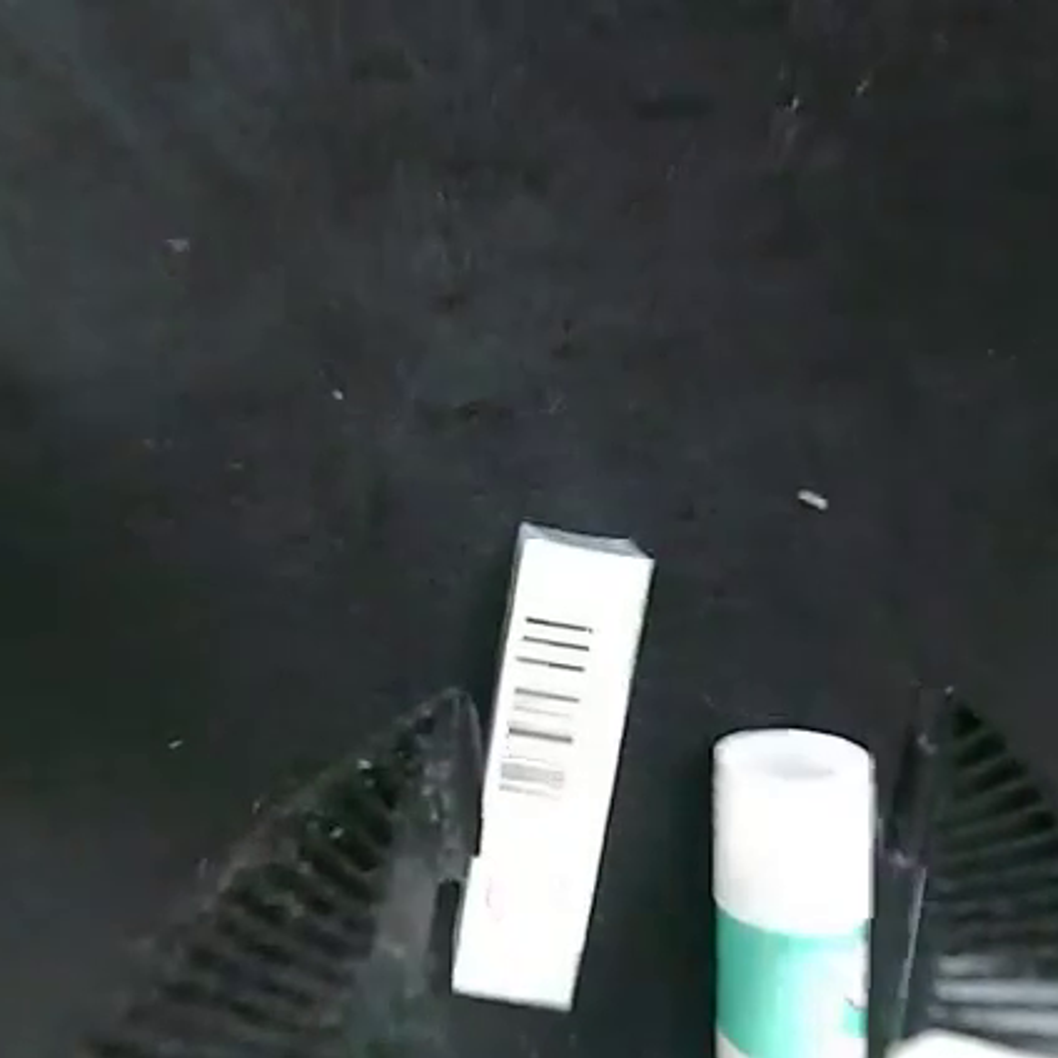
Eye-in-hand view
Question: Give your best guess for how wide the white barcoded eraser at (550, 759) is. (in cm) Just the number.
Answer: 1.5

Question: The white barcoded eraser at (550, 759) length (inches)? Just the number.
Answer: 2.4

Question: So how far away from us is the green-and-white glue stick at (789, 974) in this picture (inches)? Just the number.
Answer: 5.4

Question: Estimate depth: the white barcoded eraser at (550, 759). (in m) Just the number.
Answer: 0.135

